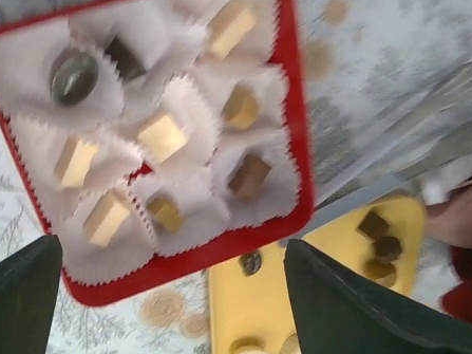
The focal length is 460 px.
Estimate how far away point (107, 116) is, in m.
0.292
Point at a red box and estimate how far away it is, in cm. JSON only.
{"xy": [237, 242], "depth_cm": 33.8}
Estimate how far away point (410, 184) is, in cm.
42.3
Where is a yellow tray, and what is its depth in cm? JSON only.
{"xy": [249, 298], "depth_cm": 41.7}
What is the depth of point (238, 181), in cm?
35.7
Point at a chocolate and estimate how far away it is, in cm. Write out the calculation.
Position in the image: (131, 69)
Endpoints: (111, 41), (135, 78)
Apparent span = √((135 − 111)² + (78 − 41)²) = 44 px
Real span ≈ 2.7 cm
Depth = focal length × real span ÷ apparent span = 460 × 2.7 ÷ 44 = 28.2 cm
